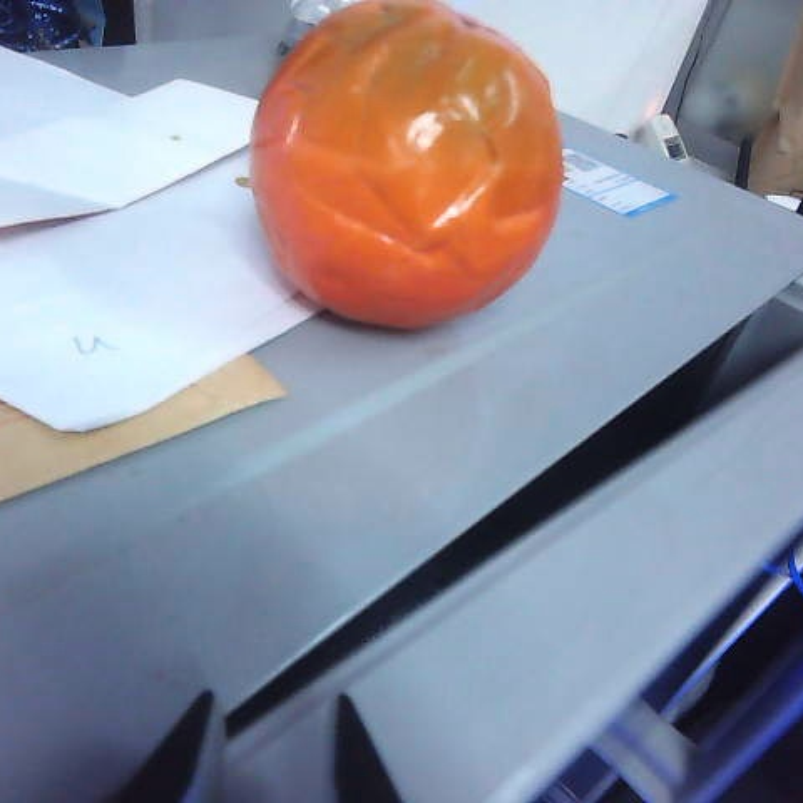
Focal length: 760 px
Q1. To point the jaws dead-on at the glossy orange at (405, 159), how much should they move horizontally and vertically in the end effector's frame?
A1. Right by 2.0 centimeters; up by 4.8 centimeters.

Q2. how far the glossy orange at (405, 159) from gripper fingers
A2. 10.8 centimeters.

